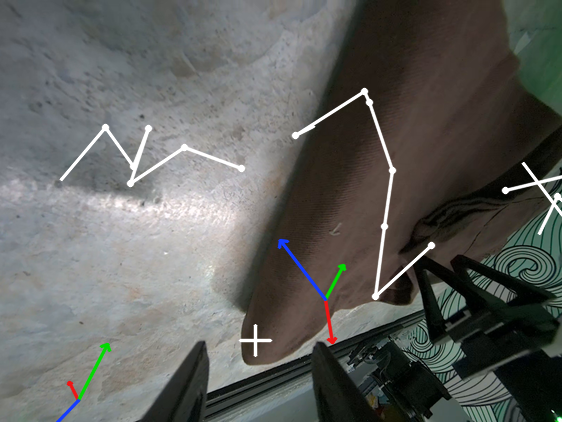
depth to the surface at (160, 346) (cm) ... 16.5
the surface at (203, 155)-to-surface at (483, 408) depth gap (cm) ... 57.3
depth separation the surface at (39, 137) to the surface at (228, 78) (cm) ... 2.5
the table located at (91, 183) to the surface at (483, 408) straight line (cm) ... 100.3
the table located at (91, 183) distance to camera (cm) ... 9.0
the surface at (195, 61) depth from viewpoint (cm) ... 9.0
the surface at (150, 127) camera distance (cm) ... 9.2
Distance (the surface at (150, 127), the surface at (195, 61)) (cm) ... 3.0
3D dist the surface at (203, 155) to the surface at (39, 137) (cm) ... 5.8
